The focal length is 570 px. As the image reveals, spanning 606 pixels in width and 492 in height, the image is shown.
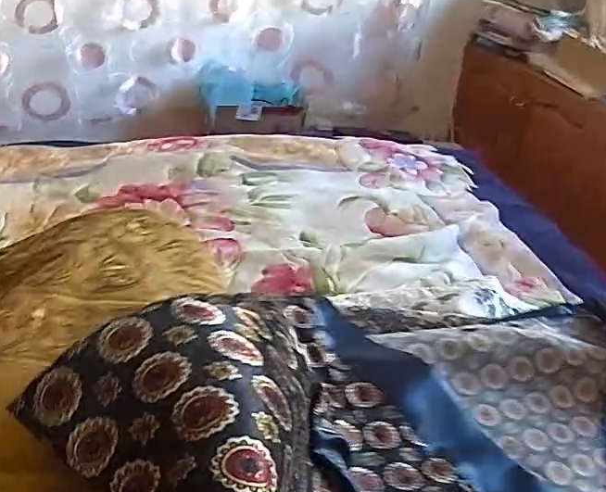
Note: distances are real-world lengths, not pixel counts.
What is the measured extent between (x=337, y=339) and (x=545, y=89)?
1858mm

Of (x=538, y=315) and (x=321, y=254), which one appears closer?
(x=538, y=315)

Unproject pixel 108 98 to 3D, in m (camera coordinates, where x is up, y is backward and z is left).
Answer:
(0.515, -1.798, 0.618)

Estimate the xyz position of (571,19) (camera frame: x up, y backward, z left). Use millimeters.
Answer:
(902, -1872, -988)

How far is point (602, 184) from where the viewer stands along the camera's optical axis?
63.99 inches

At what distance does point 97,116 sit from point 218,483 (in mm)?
1890

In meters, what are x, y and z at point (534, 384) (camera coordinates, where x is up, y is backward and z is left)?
(-0.070, -0.294, -0.129)

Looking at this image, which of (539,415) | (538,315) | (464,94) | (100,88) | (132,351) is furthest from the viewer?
(464,94)

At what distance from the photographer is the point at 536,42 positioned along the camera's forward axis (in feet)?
6.153

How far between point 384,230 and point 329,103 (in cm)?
112.9

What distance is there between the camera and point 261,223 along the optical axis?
100.8cm

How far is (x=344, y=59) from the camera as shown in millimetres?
2015

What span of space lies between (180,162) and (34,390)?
3.493 feet

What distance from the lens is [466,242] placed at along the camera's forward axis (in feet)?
3.501

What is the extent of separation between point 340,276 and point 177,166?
1.569ft

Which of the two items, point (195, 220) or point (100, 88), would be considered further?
point (100, 88)

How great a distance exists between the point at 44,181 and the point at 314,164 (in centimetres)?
56.5

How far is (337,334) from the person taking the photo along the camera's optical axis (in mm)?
283

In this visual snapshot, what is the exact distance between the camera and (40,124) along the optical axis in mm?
1739

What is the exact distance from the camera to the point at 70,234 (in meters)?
0.246

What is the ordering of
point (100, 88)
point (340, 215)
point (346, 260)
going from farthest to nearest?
point (100, 88) → point (340, 215) → point (346, 260)

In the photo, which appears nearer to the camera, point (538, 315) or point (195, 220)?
point (538, 315)

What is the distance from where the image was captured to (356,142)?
141.0cm
